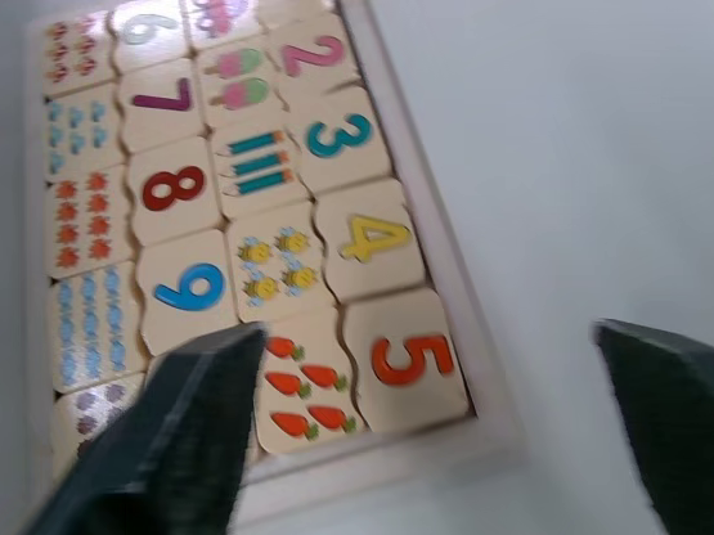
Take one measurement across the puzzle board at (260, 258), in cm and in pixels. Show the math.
True size ≈ 13.6 cm
Endpoints: (29, 263), (460, 255)
Apparent size = √((460 - 29)² + (263 - 255)²) = 431 px
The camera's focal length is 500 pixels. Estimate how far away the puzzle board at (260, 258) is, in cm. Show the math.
Distance = focal length × true size / apparent size = 500 × 13.6 / 431 = 15.8 cm
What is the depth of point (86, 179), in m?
0.163
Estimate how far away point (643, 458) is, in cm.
8.6
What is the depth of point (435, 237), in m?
0.146
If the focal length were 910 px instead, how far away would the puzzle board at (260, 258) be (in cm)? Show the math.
Distance = focal length × true size / apparent size = 910 × 13.6 / 431 = 28.7 cm
